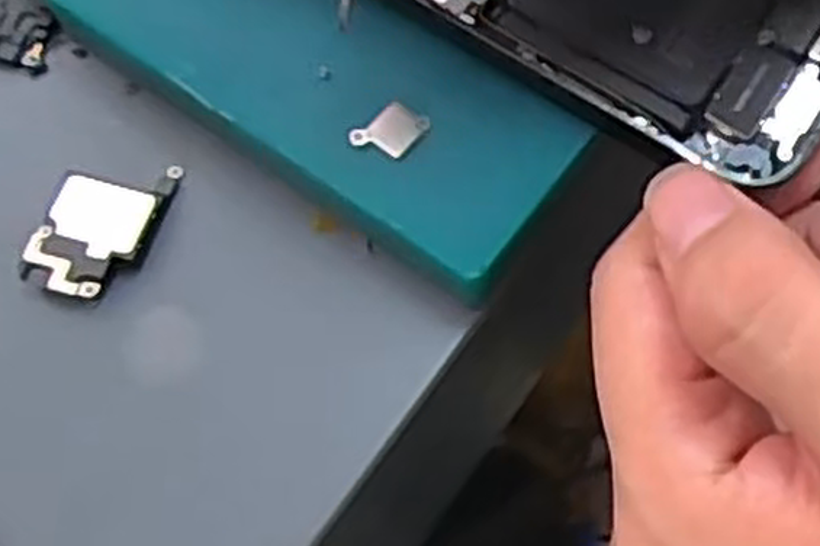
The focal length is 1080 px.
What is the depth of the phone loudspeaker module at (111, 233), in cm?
20.6
